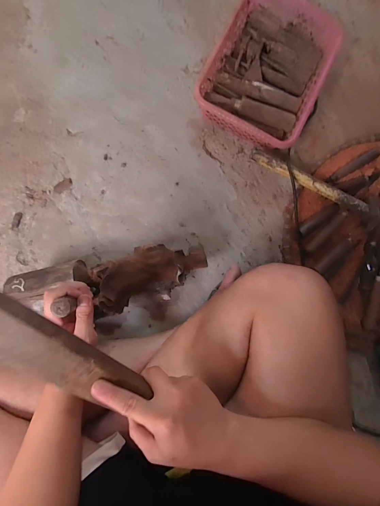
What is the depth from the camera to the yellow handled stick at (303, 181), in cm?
55.8
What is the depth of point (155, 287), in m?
0.471
